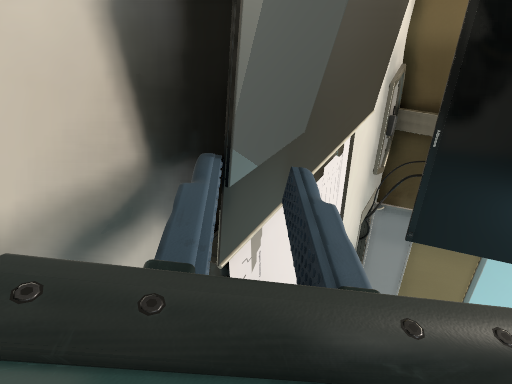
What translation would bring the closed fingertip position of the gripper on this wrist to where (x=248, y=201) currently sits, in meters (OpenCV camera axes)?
(-0.003, 0.012, 0.029)

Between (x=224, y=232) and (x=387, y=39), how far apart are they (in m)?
0.295

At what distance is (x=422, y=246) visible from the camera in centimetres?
85.4

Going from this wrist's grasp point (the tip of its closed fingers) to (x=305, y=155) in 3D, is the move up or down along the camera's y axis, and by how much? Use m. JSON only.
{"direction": "up", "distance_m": 0.021}

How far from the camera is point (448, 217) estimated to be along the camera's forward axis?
25.93 inches

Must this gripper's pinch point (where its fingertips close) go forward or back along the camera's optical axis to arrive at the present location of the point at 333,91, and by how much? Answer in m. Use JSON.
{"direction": "forward", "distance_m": 0.090}

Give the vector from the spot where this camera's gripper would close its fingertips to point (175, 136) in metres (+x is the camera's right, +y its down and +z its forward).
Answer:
(-0.038, -0.021, 0.003)

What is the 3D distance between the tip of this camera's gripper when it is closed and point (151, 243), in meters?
0.060

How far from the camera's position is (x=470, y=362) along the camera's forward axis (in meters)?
0.059

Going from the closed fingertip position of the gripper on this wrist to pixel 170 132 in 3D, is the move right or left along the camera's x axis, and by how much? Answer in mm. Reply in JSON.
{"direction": "left", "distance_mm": 39}

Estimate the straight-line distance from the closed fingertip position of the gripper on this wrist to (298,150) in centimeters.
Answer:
8.1

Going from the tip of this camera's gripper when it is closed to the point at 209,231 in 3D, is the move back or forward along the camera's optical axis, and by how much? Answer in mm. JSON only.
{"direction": "back", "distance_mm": 55}

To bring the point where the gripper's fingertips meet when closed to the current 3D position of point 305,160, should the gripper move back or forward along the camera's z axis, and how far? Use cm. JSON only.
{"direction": "forward", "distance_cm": 9.5}

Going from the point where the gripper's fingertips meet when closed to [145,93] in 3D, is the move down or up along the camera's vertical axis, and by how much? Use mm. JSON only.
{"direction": "up", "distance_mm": 35}

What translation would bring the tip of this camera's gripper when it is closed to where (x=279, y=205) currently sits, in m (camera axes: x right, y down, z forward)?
(0.018, 0.016, 0.079)

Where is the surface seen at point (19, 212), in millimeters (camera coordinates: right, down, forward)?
(-77, 7, 104)

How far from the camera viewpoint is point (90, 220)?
0.127 metres

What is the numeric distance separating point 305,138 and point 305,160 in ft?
0.081

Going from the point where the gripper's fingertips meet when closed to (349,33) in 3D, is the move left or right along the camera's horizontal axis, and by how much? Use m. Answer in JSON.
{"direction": "right", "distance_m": 0.067}
